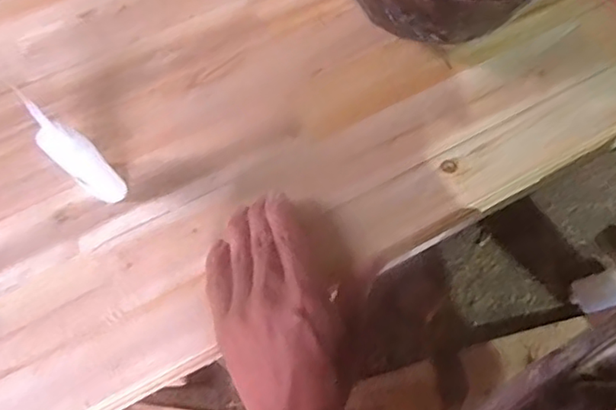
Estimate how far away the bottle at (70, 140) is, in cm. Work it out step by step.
Opposite edges: (14, 90), (127, 195)
True size ≈ 11.1 cm
Size in the image = √((127 - 14)² + (195 - 90)²) = 154 px
Focal length ≈ 600 px
Distance from the camera = focal length · true size / size in the image = 600 · 11.1 / 154 = 43.2 cm
